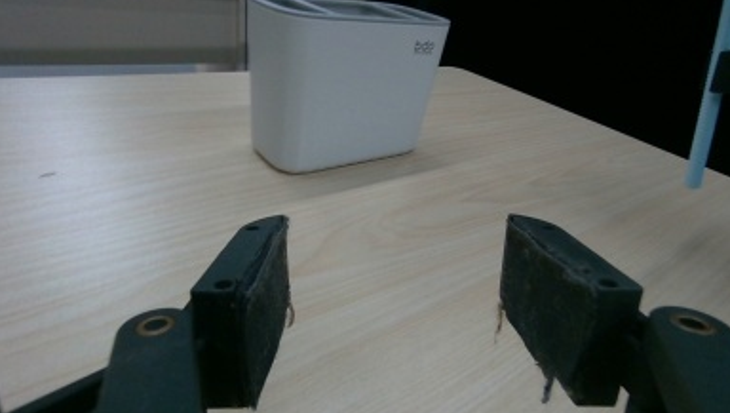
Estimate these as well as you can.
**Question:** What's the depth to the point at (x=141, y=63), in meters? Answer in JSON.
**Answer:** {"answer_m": 1.457}

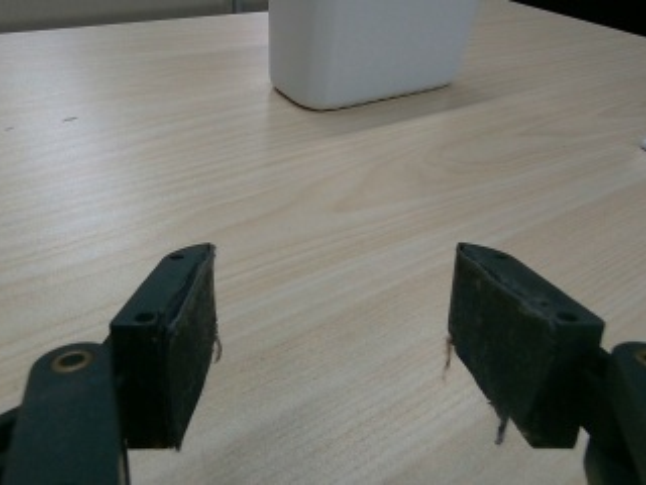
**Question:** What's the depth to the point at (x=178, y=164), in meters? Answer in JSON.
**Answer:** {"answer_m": 0.226}

